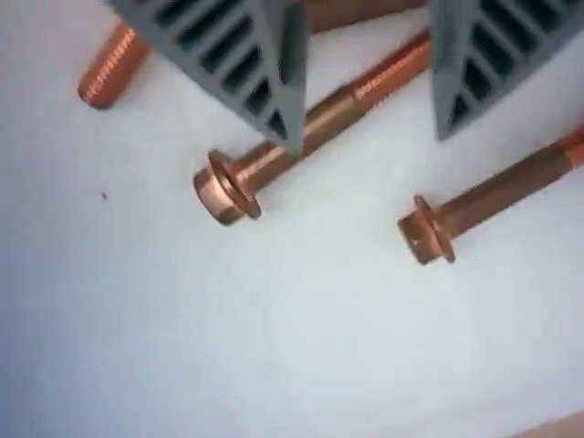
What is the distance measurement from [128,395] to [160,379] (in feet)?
0.056

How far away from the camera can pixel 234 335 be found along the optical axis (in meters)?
0.215

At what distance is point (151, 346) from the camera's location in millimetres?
215

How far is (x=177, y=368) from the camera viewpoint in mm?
211

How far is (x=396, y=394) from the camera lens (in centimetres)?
19.7

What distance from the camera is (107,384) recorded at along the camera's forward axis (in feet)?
0.691

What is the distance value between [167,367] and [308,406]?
0.241 feet

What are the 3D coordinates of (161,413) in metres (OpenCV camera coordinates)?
(-0.059, 0.098, 0.204)

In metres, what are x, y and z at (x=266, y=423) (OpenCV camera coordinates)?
(-0.007, 0.100, 0.198)

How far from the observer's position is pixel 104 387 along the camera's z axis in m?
0.210

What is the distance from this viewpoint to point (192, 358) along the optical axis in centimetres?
21.3

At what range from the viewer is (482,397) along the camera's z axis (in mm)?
193

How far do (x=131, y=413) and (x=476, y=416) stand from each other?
16.4cm

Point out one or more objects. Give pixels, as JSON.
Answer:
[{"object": "outer bolt", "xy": [493, 196]}]
